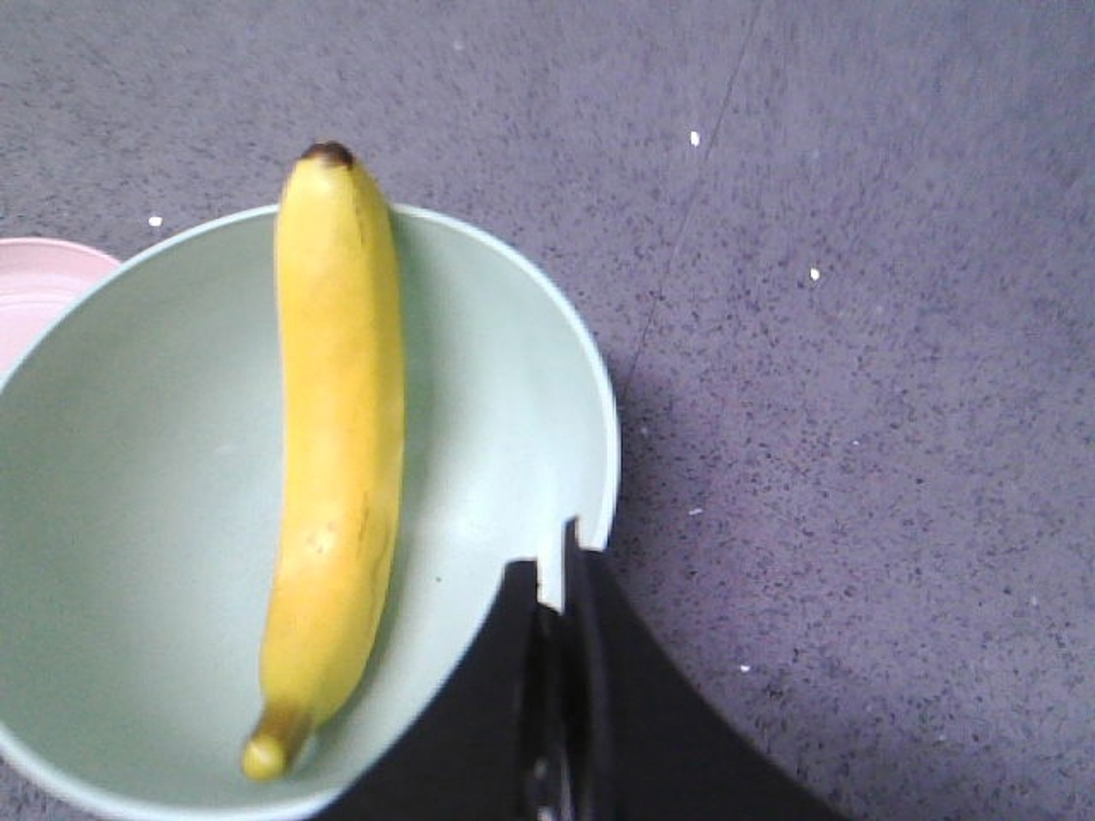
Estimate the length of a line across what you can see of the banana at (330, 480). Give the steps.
Actual size ~ 17.6 cm
Endpoints: (314, 729), (351, 154)
Size in pixels = sqrt((351 - 314)**2 + (729 - 154)**2) = 576 px
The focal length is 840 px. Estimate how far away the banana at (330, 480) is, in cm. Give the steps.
Depth = focal length * actual size / size in pixels = 840 * 17.6 / 576 = 25.7 cm
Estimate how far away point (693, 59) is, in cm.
46.8
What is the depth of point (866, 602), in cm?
30.8
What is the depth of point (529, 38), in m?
0.49
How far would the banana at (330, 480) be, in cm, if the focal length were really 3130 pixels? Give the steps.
Depth = focal length * actual size / size in pixels = 3130 * 17.6 / 576 = 95.6 cm
